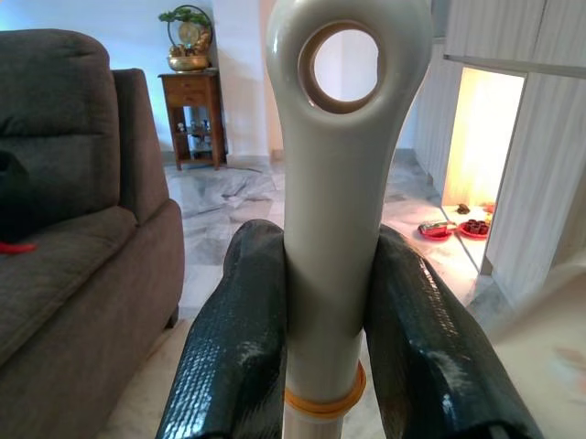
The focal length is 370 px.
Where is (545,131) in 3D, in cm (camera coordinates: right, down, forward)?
(70.5, -23.8, 103.3)

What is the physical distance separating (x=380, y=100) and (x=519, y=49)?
144.2cm

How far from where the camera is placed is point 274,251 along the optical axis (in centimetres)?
8.1

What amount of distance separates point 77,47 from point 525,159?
1246 millimetres

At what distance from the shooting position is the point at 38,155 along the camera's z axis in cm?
82.0

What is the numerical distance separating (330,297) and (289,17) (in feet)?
0.178

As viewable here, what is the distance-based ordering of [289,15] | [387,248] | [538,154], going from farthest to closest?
[538,154] → [387,248] → [289,15]

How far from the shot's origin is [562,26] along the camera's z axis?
38.11 inches

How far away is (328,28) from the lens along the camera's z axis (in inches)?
2.62

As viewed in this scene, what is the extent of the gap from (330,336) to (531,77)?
1.329m

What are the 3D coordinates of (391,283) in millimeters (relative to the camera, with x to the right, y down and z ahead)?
(19, 13, 73)

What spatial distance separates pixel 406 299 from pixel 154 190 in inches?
39.98

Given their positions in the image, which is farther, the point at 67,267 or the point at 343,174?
the point at 67,267

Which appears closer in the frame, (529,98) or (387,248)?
(387,248)

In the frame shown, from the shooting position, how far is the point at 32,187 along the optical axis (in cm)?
80.6

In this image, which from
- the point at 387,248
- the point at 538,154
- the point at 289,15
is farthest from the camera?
the point at 538,154

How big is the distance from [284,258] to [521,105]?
135.8 cm

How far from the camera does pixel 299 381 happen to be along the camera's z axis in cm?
9.6

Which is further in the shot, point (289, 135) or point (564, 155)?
point (564, 155)

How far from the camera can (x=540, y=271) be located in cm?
103.6

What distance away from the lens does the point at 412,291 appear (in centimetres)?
6.8

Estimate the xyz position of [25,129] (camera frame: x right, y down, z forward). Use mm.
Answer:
(-585, -191, 820)

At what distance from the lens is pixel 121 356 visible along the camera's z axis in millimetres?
867
